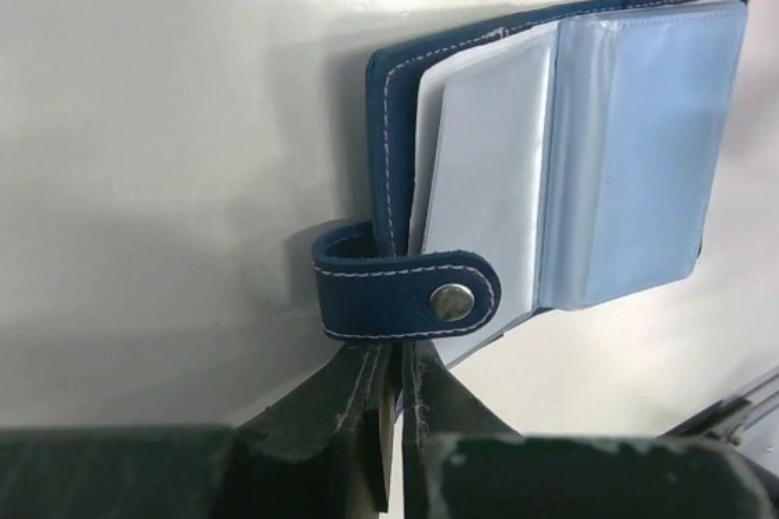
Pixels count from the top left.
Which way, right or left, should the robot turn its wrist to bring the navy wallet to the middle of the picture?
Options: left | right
right
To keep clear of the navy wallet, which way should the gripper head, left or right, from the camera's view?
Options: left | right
left
